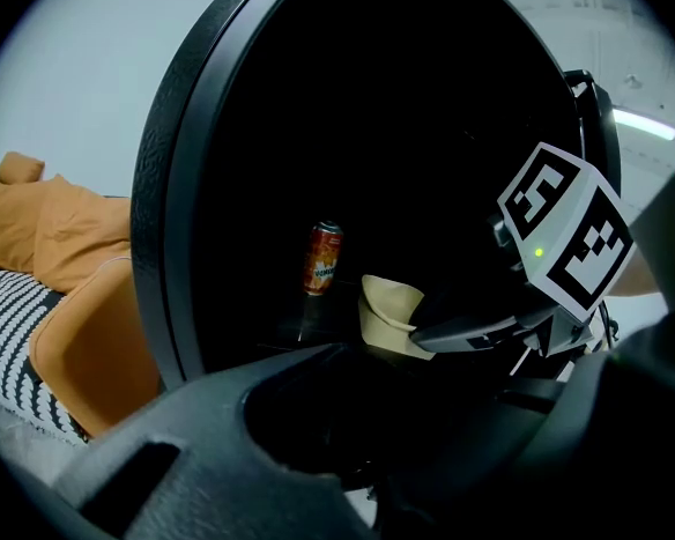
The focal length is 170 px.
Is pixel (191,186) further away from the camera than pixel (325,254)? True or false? False.
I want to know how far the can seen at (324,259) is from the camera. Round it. About 26 centimetres.
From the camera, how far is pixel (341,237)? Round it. About 27 centimetres.
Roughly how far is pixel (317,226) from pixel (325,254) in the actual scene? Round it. About 5 centimetres.
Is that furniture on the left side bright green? No, it's orange.
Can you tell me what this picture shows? A gripper with a black-and-white marker cube reaches into a dark black enclosure holding an orange-red drink can and a crumpled beige item.
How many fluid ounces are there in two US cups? Two US cups equal 16 US fluid ounces.
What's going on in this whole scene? A wide-angle view looks into a large black enclosure where a drink can and a beige, cup-like object sit. Dark gripper parts fill the bottom and right, along with a cube covered in black-and-white patterns. Orange furniture and a zigzag-patterned cushion are visible outside on the left, against a pale wall.
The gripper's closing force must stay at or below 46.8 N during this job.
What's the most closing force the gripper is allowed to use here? 46.8 N
